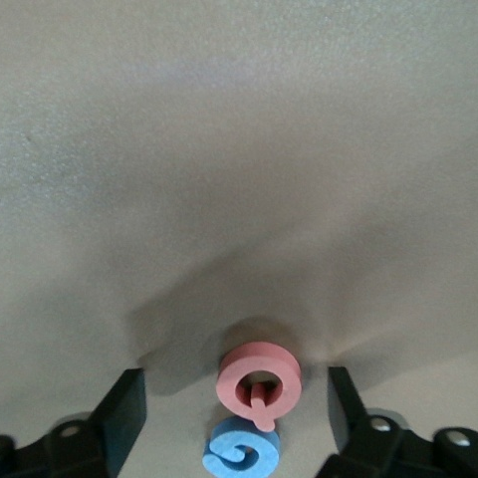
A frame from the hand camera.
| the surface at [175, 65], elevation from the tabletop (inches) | 0.0 |
